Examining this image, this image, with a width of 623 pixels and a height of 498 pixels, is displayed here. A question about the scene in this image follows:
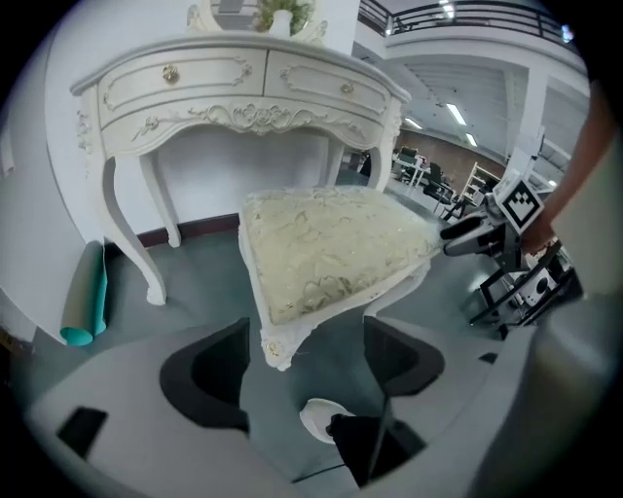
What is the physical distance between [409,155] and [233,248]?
17.933 feet

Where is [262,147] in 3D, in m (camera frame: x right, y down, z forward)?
(-0.241, -0.491, 0.612)

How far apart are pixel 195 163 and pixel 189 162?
0.03m

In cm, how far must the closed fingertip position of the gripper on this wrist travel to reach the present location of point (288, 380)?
37.5

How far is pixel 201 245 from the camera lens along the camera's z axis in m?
0.70

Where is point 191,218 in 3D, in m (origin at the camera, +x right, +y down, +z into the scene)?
(-0.667, -0.165, 0.670)

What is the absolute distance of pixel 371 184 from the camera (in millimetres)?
557

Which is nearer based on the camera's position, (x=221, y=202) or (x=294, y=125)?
(x=294, y=125)

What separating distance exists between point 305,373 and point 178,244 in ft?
2.90

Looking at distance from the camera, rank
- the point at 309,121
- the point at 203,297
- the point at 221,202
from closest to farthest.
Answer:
the point at 309,121 < the point at 203,297 < the point at 221,202

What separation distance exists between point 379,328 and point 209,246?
86.1 cm

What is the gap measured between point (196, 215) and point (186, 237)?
0.17m

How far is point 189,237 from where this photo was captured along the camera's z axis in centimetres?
72.8

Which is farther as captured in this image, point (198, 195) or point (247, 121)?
point (198, 195)

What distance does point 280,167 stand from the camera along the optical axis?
728 millimetres

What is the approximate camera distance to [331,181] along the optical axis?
2.724 ft

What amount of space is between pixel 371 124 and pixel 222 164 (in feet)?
2.13

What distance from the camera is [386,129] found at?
398mm

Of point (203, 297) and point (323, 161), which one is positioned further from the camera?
point (323, 161)

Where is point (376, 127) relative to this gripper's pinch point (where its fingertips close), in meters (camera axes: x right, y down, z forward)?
(0.195, -0.435, 0.256)

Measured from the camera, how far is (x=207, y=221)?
73.0cm

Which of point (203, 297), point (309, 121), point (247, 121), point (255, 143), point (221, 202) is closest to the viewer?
point (247, 121)

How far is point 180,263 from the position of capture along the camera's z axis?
1.936 ft

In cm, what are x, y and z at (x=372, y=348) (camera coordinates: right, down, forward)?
(3.5, 5.9, 7.3)

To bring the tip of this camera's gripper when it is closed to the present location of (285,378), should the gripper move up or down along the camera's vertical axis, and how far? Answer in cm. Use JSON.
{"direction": "down", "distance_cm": 30.3}

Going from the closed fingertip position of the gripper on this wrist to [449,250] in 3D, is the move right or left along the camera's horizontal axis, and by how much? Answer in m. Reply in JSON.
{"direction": "right", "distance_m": 0.239}

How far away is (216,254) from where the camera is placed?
659 millimetres
